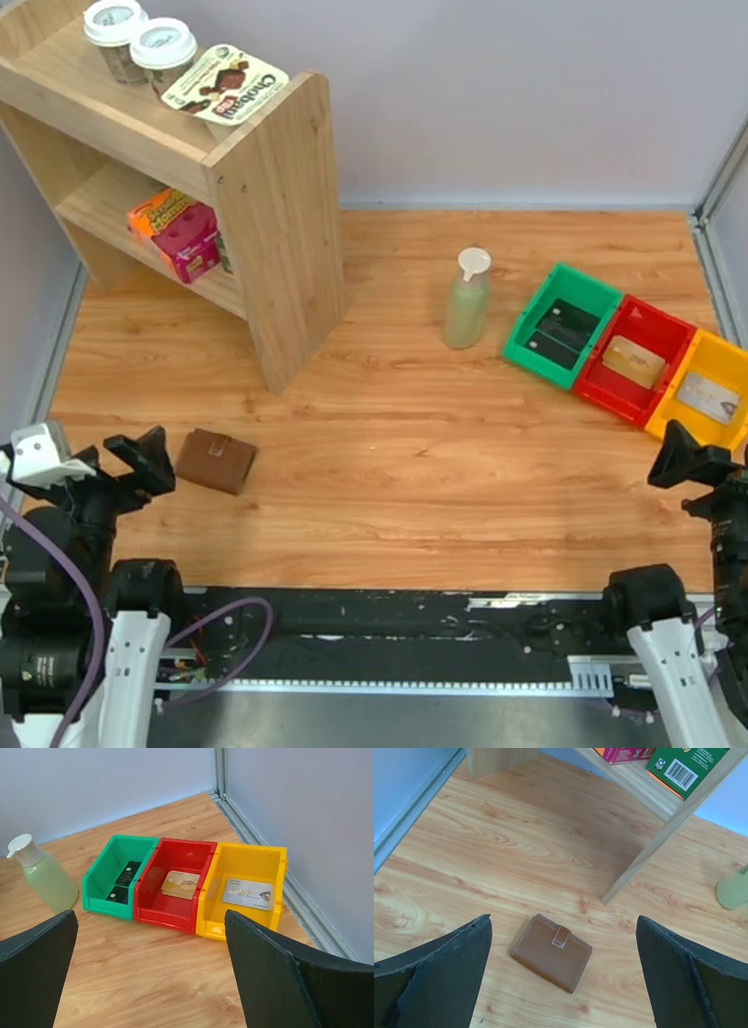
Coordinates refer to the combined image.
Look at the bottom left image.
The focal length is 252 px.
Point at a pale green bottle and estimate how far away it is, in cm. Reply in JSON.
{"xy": [43, 873], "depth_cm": 48.8}
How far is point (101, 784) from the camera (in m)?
0.710
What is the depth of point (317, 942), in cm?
41.5
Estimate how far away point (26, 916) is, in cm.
59.0
